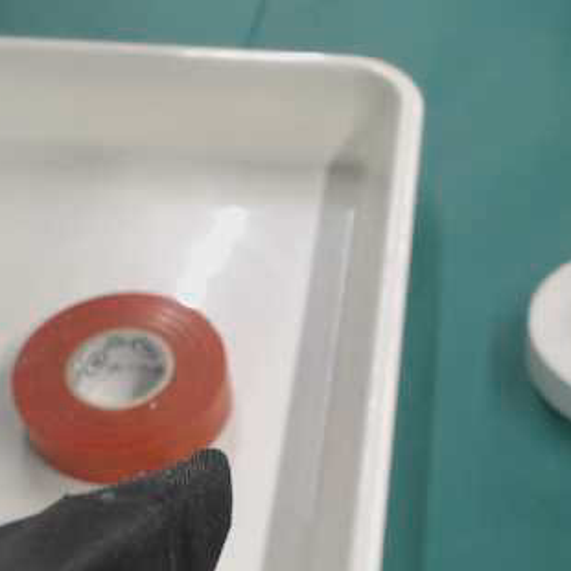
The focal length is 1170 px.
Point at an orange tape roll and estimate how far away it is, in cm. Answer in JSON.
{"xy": [120, 380], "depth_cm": 42.9}
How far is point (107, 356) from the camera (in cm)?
42.4
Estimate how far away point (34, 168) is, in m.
0.50
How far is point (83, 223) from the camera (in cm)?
48.0
